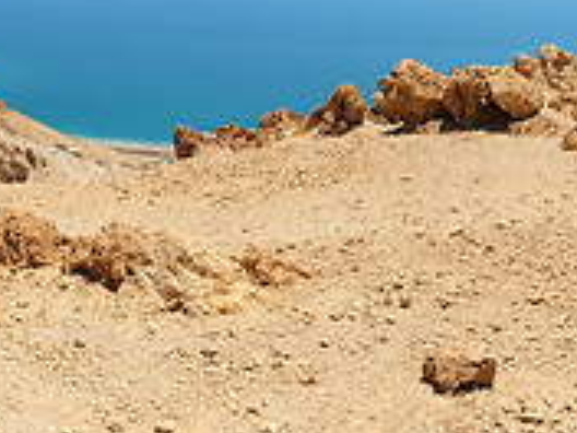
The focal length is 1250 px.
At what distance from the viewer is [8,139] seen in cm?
3661

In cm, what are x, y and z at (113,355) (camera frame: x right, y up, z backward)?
(-134, -109, -1041)

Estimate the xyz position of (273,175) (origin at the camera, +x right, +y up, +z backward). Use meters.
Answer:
(-0.18, 0.58, -18.03)

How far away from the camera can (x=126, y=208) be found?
56.1ft

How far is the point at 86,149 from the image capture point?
4285 centimetres

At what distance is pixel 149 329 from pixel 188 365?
793mm

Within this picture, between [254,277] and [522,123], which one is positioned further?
[522,123]

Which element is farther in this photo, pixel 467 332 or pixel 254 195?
pixel 254 195

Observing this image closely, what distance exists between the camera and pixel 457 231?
1379cm

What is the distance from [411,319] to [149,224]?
523 cm

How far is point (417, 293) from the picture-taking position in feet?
39.1

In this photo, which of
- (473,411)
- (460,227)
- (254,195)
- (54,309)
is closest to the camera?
(473,411)

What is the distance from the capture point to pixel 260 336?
10921 mm

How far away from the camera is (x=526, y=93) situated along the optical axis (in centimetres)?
1916

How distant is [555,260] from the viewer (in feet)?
40.9

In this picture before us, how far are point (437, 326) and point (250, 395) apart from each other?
6.74 feet

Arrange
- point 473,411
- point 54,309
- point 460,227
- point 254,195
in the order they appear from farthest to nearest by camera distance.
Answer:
point 254,195 > point 460,227 > point 54,309 > point 473,411

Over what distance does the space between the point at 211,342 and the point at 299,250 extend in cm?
319

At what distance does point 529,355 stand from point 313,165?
8162 millimetres

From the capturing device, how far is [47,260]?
1217cm

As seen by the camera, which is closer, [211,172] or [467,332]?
[467,332]

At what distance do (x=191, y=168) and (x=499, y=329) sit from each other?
932cm

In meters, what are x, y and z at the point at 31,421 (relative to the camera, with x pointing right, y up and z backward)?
(-1.72, -1.41, -9.25)
